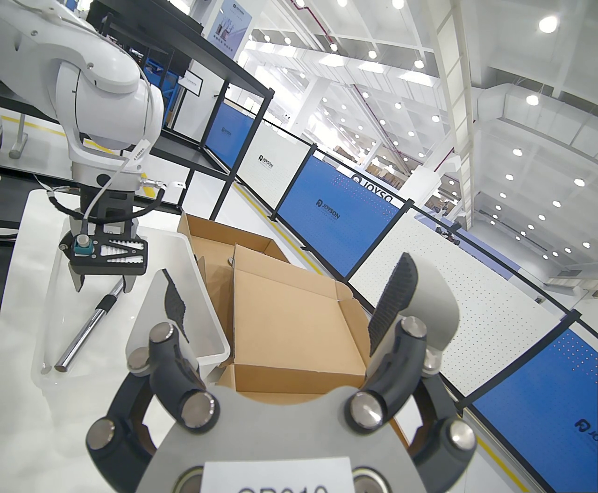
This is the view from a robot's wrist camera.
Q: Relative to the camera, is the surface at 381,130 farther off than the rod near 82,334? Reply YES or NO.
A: YES
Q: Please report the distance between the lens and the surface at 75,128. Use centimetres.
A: 24.1 centimetres
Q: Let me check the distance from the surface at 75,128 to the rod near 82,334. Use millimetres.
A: 262 millimetres
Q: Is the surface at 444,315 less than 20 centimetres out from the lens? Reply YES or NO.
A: YES
